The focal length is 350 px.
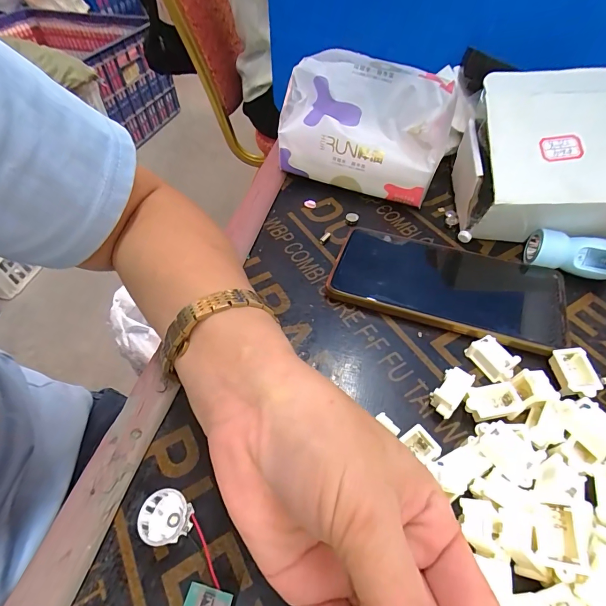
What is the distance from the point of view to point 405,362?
23.2 centimetres

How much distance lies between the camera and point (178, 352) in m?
0.173

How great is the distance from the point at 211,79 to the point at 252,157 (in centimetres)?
21.4

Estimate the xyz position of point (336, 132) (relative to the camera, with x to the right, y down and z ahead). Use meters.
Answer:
(0.029, -0.149, 0.309)

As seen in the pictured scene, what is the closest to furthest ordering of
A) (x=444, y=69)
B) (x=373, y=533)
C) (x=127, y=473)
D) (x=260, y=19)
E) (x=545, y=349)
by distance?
1. (x=373, y=533)
2. (x=127, y=473)
3. (x=545, y=349)
4. (x=444, y=69)
5. (x=260, y=19)

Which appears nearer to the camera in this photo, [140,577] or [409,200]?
[140,577]

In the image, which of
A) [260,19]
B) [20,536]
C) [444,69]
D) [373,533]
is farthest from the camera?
[260,19]

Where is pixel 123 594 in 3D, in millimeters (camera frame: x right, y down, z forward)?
(-82, 134, 162)

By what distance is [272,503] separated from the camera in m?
0.126

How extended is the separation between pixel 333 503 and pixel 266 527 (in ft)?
0.127

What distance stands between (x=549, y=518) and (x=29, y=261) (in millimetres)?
315

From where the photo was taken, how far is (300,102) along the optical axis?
0.318 metres

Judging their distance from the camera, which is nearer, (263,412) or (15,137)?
(263,412)

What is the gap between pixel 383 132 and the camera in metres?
0.310

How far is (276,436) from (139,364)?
1.275 feet

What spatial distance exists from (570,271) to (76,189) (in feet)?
1.127

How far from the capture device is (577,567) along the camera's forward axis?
142 millimetres

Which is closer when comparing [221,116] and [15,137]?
[15,137]

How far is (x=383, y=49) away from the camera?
269mm

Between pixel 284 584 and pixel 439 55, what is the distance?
0.361 metres

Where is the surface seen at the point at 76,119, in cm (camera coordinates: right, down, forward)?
(-12.7, -10.3, 19.8)

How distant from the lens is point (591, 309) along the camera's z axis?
0.848 feet

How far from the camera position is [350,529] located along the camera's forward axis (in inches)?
3.98
